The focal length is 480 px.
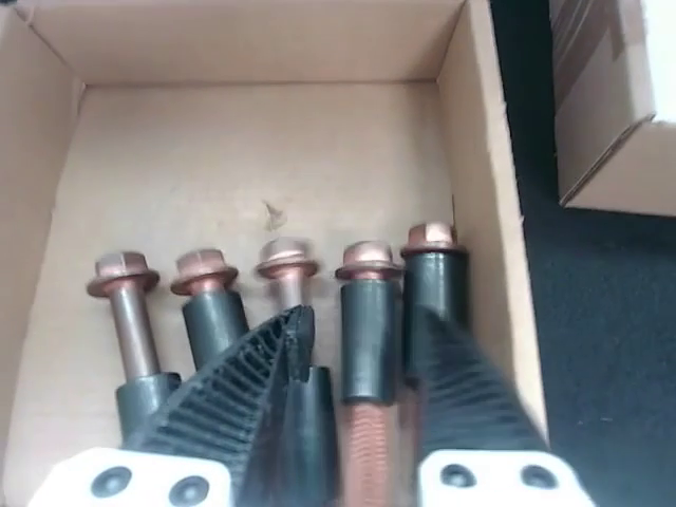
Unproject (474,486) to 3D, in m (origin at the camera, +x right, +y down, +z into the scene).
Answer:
(0.022, 0.037, 0.074)

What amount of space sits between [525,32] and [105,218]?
6.49 inches

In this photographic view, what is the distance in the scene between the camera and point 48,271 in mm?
157

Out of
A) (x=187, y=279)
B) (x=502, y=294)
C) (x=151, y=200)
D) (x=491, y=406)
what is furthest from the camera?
(x=151, y=200)

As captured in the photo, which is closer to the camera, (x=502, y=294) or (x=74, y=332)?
(x=502, y=294)

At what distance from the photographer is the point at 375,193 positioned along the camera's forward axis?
15.9cm

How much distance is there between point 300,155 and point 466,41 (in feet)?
0.20

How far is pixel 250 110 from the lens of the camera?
17.1 centimetres

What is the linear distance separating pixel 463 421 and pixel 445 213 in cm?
8.0

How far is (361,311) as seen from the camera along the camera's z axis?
0.12 m

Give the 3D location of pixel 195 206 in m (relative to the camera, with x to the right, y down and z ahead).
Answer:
(-0.046, -0.013, 0.161)

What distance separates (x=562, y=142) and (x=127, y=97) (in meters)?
0.15

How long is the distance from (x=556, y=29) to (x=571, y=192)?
67mm

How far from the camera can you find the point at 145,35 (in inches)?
5.94

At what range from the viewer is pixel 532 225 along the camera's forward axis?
0.16m

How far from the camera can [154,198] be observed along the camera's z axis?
163 mm

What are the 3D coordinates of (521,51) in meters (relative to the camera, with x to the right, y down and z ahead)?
(0.069, -0.072, 0.178)

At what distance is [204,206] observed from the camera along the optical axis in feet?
0.53

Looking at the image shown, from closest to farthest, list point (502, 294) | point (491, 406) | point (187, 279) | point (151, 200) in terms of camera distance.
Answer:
point (491, 406) < point (502, 294) < point (187, 279) < point (151, 200)

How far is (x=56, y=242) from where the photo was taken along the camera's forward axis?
160mm

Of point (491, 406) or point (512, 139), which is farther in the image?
point (512, 139)

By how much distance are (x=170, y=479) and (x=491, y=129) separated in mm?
106

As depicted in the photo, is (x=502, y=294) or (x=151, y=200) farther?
(x=151, y=200)
